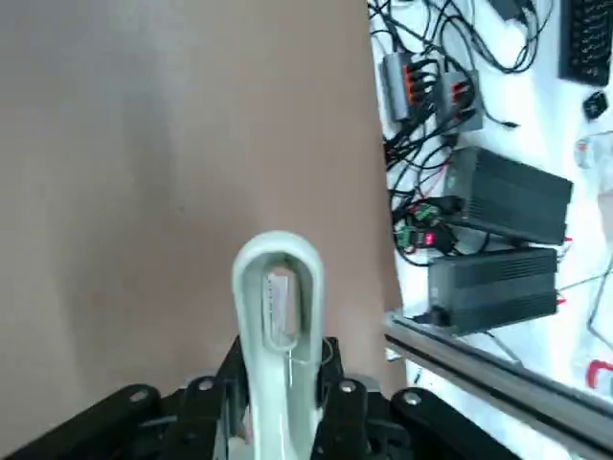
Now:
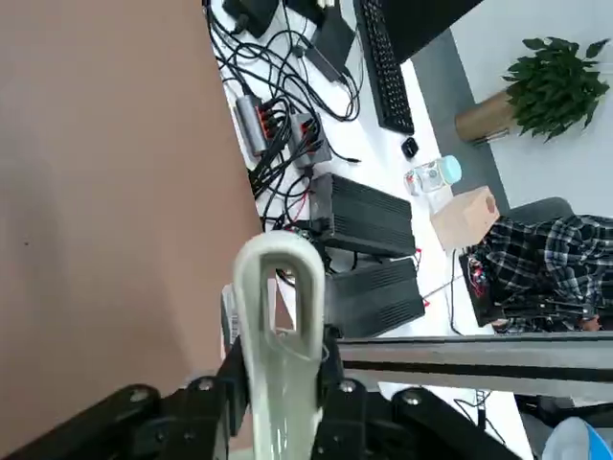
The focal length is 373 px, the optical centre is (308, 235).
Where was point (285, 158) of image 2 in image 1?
[429, 131]
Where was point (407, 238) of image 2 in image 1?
[557, 225]
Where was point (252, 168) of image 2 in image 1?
[389, 136]
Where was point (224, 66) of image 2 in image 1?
[376, 15]
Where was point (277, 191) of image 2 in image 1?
[412, 162]
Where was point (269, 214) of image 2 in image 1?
[399, 187]
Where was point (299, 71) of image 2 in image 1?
[465, 11]
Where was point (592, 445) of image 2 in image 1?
out of view
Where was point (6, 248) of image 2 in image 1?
[168, 212]
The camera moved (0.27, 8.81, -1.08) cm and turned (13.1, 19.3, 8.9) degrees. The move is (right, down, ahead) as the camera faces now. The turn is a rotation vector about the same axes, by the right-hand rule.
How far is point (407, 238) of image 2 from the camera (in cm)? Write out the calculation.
Same point in image 1: (557, 225)
Lens distortion: small
With the camera's turn undone = (557, 225) rotated by (-13.1, -19.3, -8.9) degrees = (408, 282)
Parallax in y = 282 - 238 = 44 px
Pixels from centre = 282 - 235 = 47 px
Depth = (focal length * move down - pixels from centre * move ahead) / parallax = (373 * 8.81 - 47 * (-1.08)) / 44 = (3286.13 - (-50.76)) / 44 = 3336.89 / 44 = 75.8 cm
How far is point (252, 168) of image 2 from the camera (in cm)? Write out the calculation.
Same point in image 1: (389, 136)
Lens distortion: small
With the camera's turn undone = (389, 136) rotated by (-13.1, -19.3, -8.9) degrees = (252, 223)
Parallax in y = 223 - 168 = 55 px
Pixels from centre = 223 - 235 = -12 px
Depth = (focal length * move down - pixels from centre * move ahead) / parallax = (373 * 8.81 - (-12) * (-1.08)) / 55 = (3286.13 - 12.96) / 55 = 3273.17 / 55 = 59.5 cm
